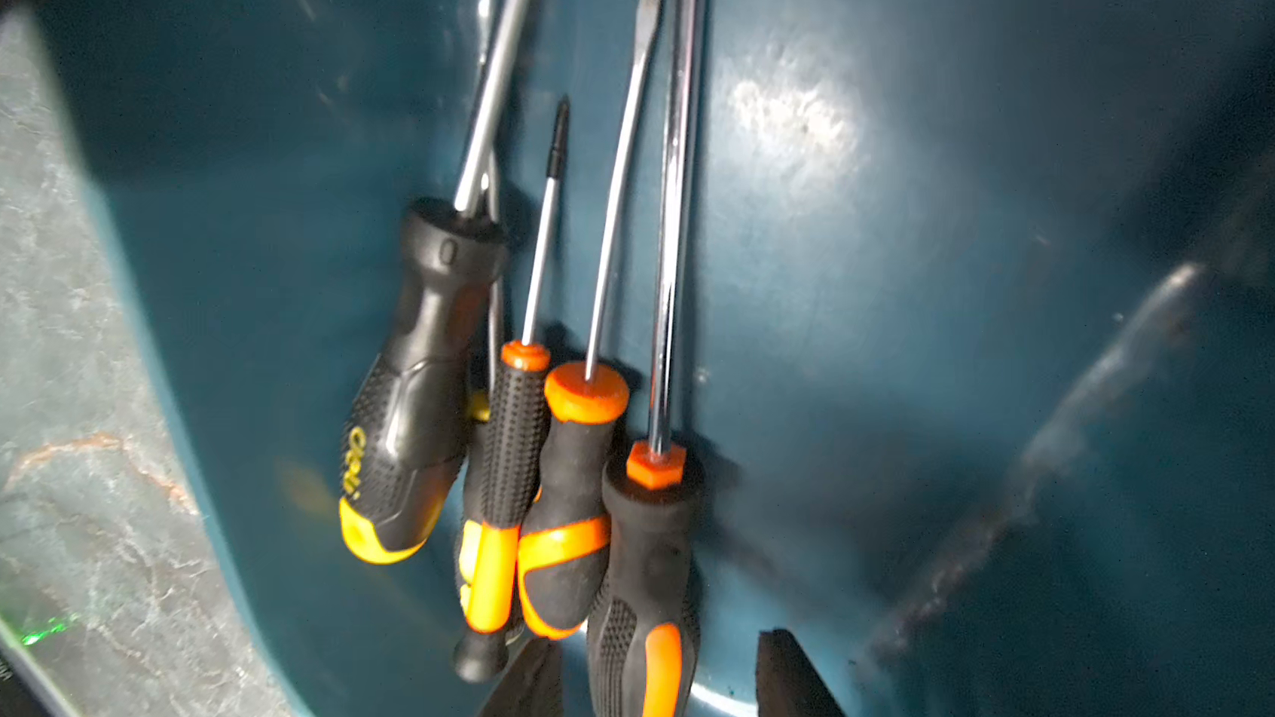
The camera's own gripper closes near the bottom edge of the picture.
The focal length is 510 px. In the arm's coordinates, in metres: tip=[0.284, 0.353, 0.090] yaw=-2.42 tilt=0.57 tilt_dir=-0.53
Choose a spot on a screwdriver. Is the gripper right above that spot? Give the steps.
Screwdriver: at (643, 641)
Spot straight below the gripper: (709, 595)
Error right in the picture ~ -0.015 m
Error up in the picture ~ -0.004 m
Picture right, in the arm's axes = (cos(yaw), sin(yaw)) = (cos(-2.42), sin(-2.42)) = (-0.751, -0.661)
Picture up, in the arm's axes = (-sin(yaw), cos(yaw)) = (0.661, -0.751)
Move = error right * picture right + error up * picture up = -0.015 * (-0.751, -0.661) + (-0.004) * (0.661, -0.751) = (0.009, 0.013) m
New position = tip + move = (0.284, 0.353) + (0.009, 0.013) = (0.293, 0.366) m
Length of the move = sqrt(0.009**2 + 0.013**2) = 0.016 m
Lined up (within 0.02 m)? 0.016 < 0.02, so yes
